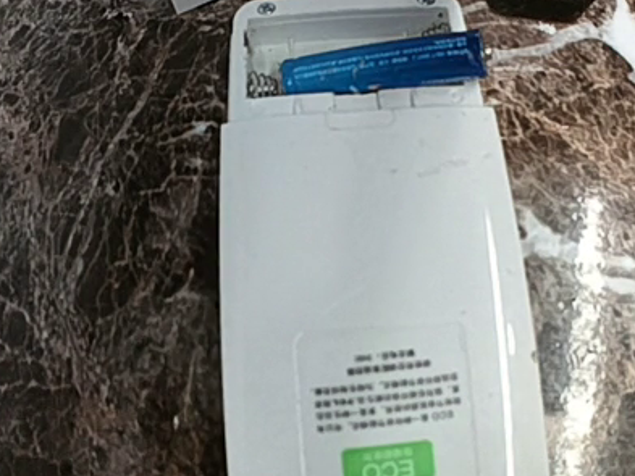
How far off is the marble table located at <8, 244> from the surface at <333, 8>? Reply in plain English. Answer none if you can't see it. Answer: The surface at <333, 8> and the marble table located at <8, 244> sit about 93 mm from each other.
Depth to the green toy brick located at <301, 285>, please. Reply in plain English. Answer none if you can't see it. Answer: none
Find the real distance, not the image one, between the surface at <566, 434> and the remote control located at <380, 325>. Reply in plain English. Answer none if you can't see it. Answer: The actual distance between the surface at <566, 434> and the remote control located at <380, 325> is close to 48 mm.
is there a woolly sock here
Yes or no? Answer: no
